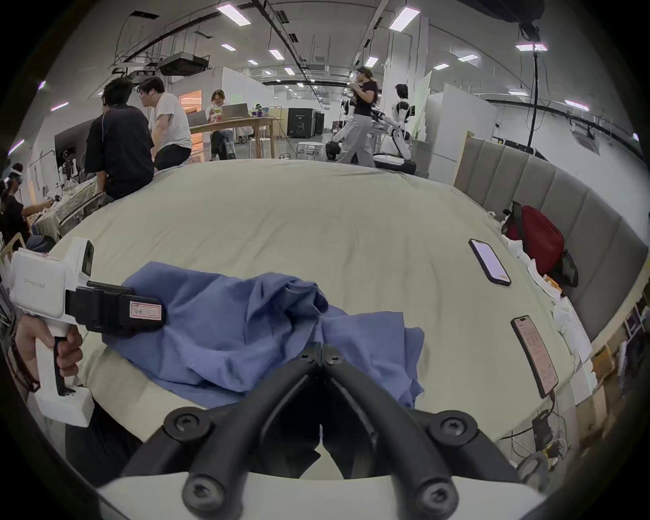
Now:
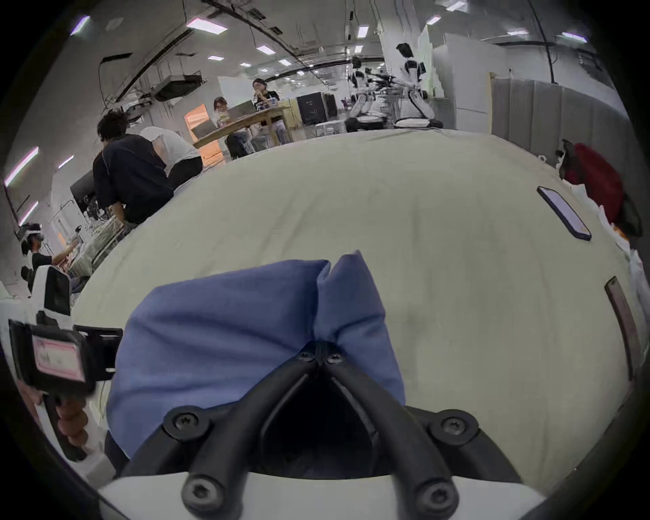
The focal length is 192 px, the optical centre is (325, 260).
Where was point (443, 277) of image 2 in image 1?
[360, 295]
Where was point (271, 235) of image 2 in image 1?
[244, 244]
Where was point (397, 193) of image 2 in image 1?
[346, 230]
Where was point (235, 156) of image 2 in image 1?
[215, 153]
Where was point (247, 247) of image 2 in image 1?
[225, 251]
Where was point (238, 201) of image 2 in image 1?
[218, 207]
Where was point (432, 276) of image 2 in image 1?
[352, 293]
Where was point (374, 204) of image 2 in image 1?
[326, 237]
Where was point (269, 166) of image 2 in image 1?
[249, 179]
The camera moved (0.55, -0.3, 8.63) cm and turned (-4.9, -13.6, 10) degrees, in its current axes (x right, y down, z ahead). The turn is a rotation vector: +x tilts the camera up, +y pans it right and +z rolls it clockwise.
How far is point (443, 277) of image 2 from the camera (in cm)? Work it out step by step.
In image 1: (360, 295)
Lens distortion: too large to triangulate
Estimated depth ≈ 15.1 cm
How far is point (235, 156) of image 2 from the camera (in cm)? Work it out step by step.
In image 1: (215, 153)
Lens distortion: too large to triangulate
Estimated depth ≈ 218.7 cm
